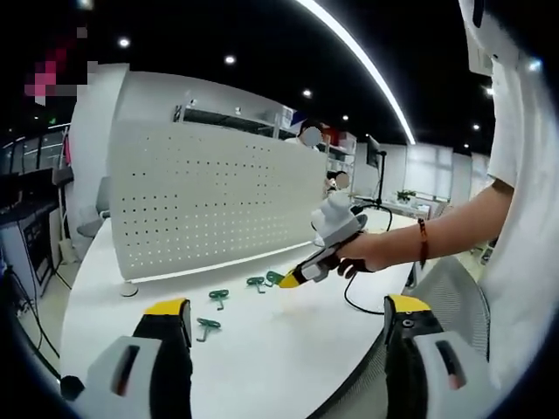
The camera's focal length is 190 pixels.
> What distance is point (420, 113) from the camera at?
Close to 294.0 centimetres.
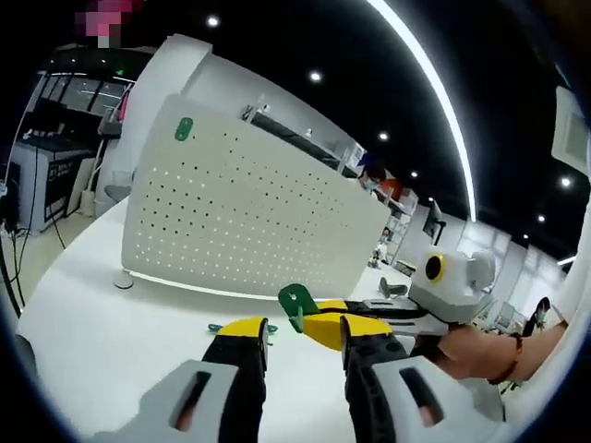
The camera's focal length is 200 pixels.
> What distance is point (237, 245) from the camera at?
Close to 40.2 centimetres.
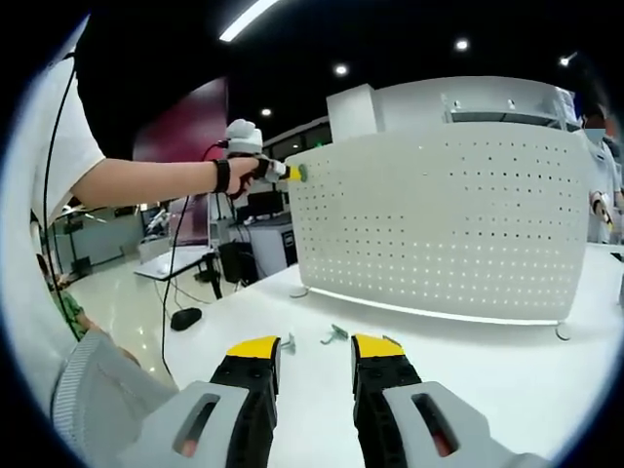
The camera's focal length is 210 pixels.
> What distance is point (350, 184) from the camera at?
Close to 41.9 centimetres.
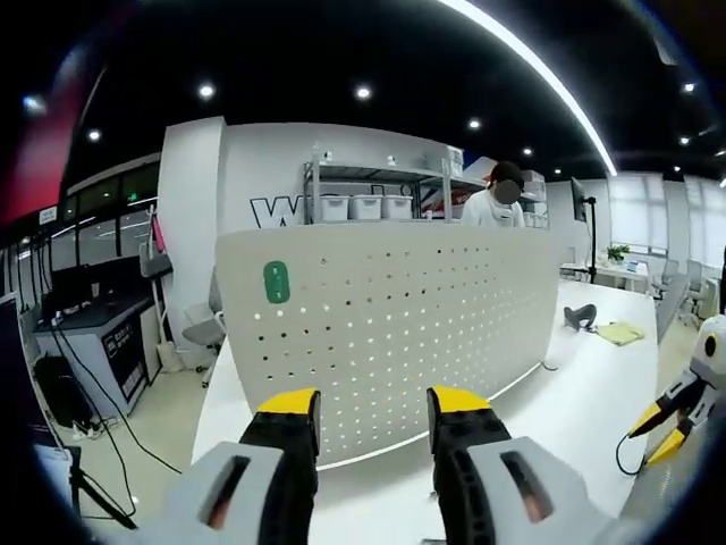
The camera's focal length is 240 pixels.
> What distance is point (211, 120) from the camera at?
Close to 170.6 centimetres.
